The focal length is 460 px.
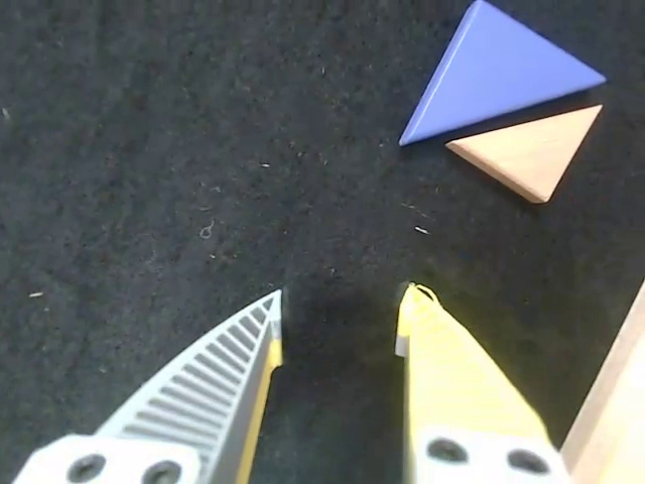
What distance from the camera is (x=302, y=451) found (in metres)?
0.14

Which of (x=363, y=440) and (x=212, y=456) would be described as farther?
(x=363, y=440)

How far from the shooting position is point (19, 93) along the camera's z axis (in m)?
0.13

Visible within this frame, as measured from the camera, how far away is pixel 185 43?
0.14m

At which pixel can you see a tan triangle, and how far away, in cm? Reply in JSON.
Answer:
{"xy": [529, 150], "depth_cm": 13.9}

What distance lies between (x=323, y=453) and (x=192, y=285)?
0.217 ft

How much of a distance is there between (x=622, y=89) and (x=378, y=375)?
121 millimetres

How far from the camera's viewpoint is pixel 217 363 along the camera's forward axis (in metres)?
0.10

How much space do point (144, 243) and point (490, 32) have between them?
120mm

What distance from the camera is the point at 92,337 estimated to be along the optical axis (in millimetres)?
136

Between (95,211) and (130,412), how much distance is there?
0.07 meters

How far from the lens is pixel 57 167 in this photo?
5.25 inches

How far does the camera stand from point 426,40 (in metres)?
0.14

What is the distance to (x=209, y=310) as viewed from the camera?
0.456ft

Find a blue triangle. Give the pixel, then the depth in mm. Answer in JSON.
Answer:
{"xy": [499, 70], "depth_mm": 138}

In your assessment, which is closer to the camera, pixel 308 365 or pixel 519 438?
pixel 519 438

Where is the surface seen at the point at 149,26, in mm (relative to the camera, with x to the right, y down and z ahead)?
(-47, -61, 134)

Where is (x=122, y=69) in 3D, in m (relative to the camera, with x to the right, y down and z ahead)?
(-0.055, -0.049, 0.134)

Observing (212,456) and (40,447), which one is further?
(40,447)
